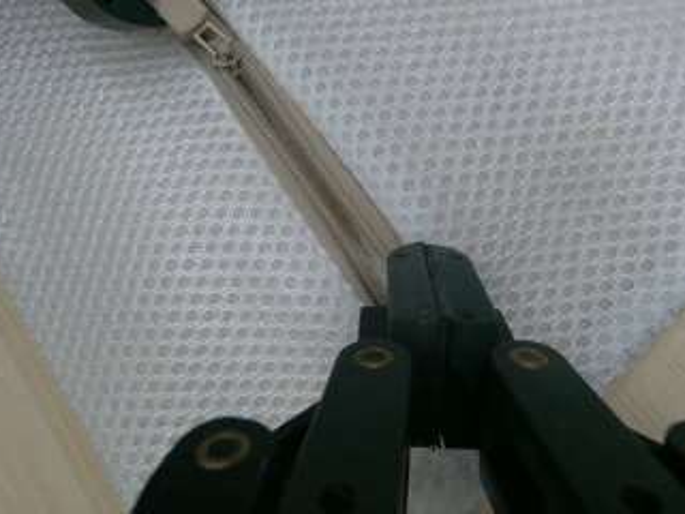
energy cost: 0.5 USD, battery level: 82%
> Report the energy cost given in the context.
The energy cost is 0.5 USD.
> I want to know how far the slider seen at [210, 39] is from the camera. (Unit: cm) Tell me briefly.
The range from the camera to the slider seen at [210, 39] is 12.9cm.
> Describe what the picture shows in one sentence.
A black robotic gripper is positioned at one end of a beige zipper on a white mesh fabric item lying on a light wooden surface.
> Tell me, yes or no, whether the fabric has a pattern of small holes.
Yes, the fabric is covered in a pattern of small holes.
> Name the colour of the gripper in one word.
Black
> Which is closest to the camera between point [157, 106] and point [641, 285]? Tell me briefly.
Of point [157, 106] and point [641, 285], nearest the camera position is point [641, 285].
